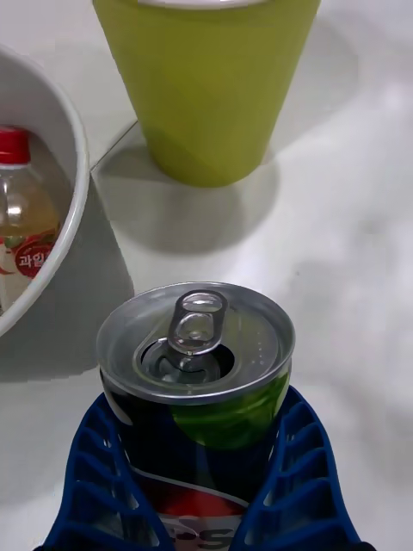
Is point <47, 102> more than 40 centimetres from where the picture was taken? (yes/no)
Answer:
no
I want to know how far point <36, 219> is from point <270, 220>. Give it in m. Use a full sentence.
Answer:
The direct distance between point <36, 219> and point <270, 220> works out to 0.257 metres.
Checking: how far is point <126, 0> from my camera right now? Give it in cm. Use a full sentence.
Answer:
Seen from the camera, point <126, 0> lies at a depth of 20.8 centimetres.
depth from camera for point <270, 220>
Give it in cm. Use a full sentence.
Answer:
Point <270, 220> lies at roughly 40.4 centimetres from the camera.
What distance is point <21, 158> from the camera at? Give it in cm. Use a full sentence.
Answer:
In camera coordinates, point <21, 158> has a depth of 23.7 centimetres.
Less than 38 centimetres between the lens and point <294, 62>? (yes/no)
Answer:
yes
